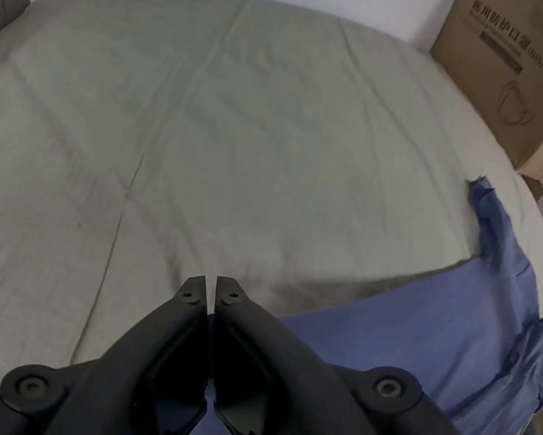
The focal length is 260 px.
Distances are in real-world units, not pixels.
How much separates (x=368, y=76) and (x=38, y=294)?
1.988ft

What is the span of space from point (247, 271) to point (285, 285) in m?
0.036

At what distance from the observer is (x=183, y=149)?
0.829ft

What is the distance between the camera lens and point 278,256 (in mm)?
233

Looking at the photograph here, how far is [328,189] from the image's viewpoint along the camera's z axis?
28.4cm

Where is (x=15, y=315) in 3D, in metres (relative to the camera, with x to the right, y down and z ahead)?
(-0.195, 0.095, 0.131)

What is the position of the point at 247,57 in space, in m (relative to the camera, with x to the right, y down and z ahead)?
(-0.029, -0.261, 0.372)

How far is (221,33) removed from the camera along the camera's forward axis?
397 mm

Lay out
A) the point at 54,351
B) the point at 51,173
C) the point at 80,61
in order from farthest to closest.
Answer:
the point at 80,61 > the point at 51,173 > the point at 54,351

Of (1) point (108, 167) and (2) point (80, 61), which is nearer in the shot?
(1) point (108, 167)

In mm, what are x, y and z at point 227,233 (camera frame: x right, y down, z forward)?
(-38, 14, 227)

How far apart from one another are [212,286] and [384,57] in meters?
0.681

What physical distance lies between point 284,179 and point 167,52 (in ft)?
0.930

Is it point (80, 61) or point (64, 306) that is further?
point (80, 61)

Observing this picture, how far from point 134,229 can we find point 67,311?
0.092m

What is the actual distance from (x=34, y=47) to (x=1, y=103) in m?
0.176

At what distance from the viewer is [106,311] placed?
16.6cm

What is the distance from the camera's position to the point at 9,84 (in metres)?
0.212

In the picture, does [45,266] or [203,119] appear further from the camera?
[203,119]

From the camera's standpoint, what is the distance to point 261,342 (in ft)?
0.241

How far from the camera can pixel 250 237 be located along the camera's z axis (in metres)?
0.232

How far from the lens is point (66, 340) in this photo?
14.4 centimetres

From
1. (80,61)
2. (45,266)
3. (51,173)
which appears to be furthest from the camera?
(80,61)
